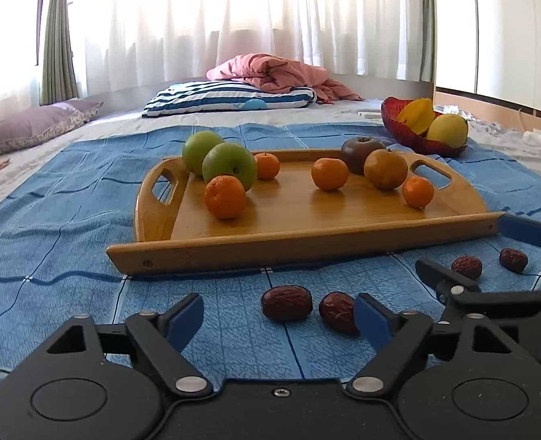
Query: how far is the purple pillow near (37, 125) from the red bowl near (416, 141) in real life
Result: 1.361 metres.
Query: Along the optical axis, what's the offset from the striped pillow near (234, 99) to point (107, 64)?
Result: 0.293 metres.
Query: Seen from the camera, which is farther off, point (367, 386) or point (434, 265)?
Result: Point (434, 265).
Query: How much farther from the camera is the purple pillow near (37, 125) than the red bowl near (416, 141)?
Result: 0.388 metres.
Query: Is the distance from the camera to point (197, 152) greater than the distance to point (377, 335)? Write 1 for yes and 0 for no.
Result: 1
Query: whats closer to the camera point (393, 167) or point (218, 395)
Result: Point (218, 395).
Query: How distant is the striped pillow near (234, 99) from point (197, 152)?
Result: 0.852 metres.
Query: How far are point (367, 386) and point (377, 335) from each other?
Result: 0.054 metres.
